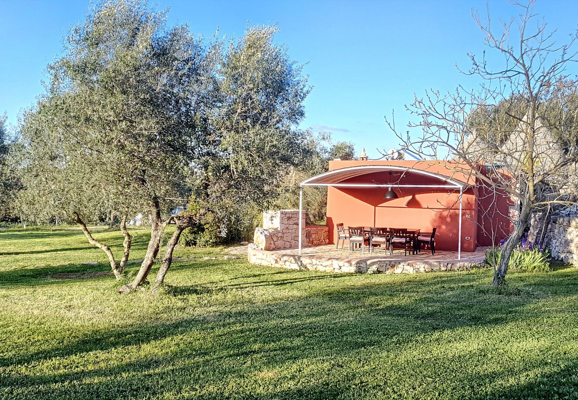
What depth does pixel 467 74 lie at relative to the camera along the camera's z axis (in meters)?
7.79

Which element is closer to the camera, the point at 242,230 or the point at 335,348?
the point at 335,348

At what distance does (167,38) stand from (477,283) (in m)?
8.60

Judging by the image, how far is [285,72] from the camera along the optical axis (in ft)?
27.3

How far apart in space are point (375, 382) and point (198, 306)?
14.7ft

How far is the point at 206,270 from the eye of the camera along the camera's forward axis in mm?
12672

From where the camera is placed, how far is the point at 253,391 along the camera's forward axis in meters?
4.18

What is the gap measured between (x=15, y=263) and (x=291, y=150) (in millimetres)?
11858

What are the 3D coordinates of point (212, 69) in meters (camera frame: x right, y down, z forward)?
(-1.41, -2.41, 7.75)

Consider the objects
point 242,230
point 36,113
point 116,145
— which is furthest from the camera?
point 242,230

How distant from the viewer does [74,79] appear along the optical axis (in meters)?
7.21

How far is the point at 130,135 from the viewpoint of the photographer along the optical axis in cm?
704

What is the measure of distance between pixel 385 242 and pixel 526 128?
24.0ft

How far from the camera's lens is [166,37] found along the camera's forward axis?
7.76 meters

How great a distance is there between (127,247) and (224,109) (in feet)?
14.8

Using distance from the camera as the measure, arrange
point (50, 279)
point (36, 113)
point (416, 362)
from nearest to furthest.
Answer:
point (416, 362)
point (36, 113)
point (50, 279)

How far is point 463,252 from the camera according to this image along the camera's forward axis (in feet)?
48.8

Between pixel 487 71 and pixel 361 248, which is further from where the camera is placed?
pixel 361 248

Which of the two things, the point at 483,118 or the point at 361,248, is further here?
the point at 361,248

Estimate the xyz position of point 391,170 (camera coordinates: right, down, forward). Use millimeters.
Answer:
(3457, -997, 14211)

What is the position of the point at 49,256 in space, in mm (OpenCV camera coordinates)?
(-9261, 2171, 16266)

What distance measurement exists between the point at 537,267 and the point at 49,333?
1183cm

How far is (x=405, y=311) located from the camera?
7.54 meters
